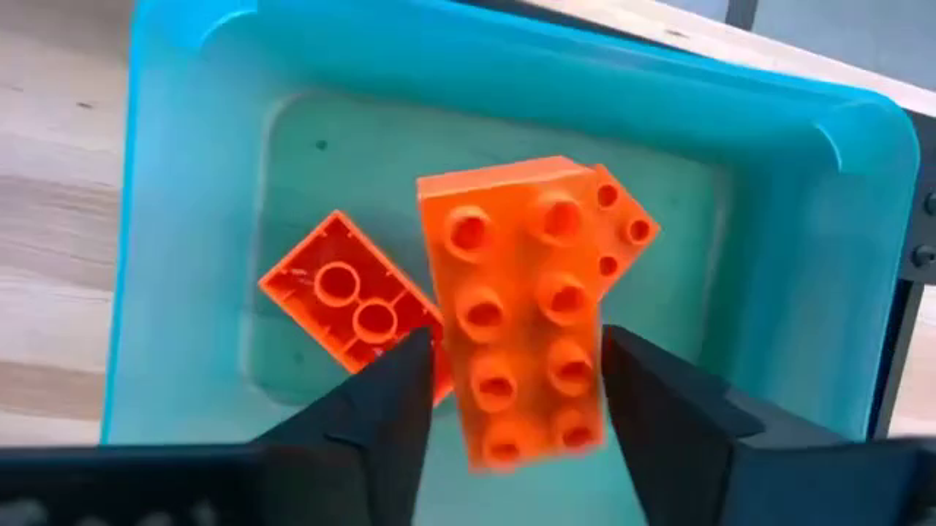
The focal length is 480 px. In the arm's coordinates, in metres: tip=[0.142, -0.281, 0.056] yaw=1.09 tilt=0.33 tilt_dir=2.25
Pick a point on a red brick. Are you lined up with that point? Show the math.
Red brick: pixel (516, 330)
Where the gripper would land: (523, 344)
Gap right in the picture ~ -0.005 m
Gap up in the picture ~ 0.005 m
Picture right, in the arm's axes = (cos(yaw), sin(yaw)) = (cos(1.09), sin(1.09)) = (0.462, 0.887)
Picture up, in the arm's axes = (-sin(yaw), cos(yaw)) = (-0.887, 0.462)
Move = gap right * picture right + gap up * picture up = -0.005 * (0.462, 0.887) + 0.005 * (-0.887, 0.462) = (-0.007, -0.002) m
Goal = tip + move = (0.142, -0.281) + (-0.007, -0.002) = (0.135, -0.283) m
Length of the move = sqrt((-0.007)**2 + (-0.002)**2) = 0.007 m
Lined up (within 0.02 m)? 0.007 < 0.02, so yes
